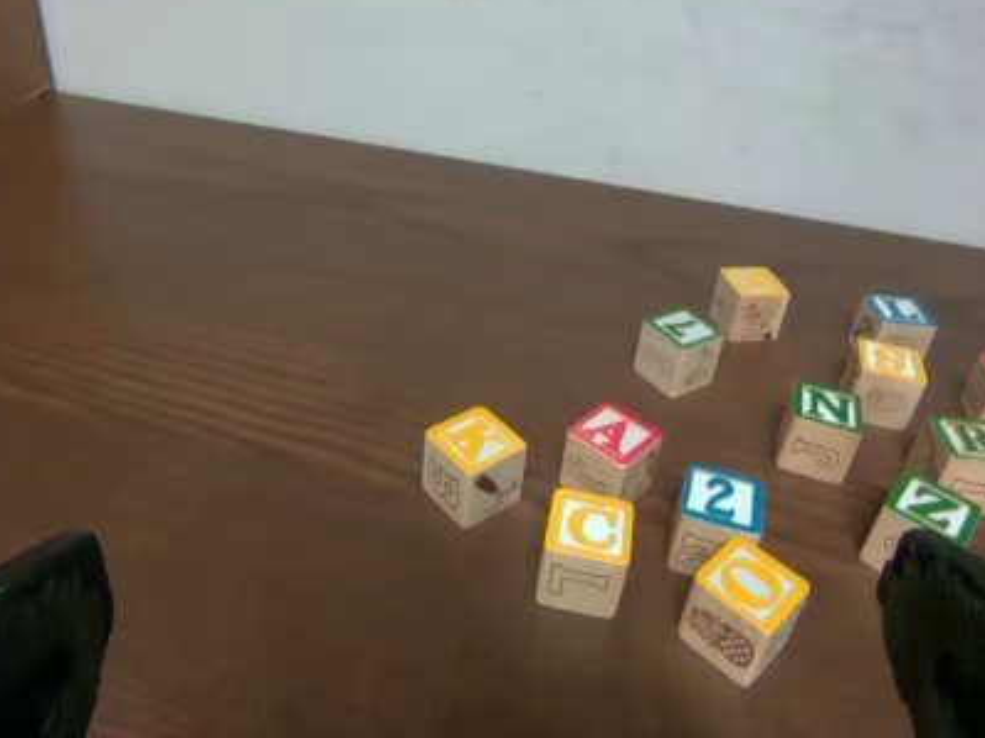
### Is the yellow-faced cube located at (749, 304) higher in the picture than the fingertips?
Yes.

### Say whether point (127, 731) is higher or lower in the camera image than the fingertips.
Lower.

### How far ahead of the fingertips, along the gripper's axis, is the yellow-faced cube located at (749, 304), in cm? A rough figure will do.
32 centimeters.

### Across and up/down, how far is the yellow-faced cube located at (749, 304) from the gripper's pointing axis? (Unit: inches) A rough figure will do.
Right 6 inches / down 5 inches.

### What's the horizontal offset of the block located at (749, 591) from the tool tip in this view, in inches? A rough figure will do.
Right 3 inches.

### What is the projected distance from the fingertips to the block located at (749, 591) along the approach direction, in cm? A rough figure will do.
12 centimeters.

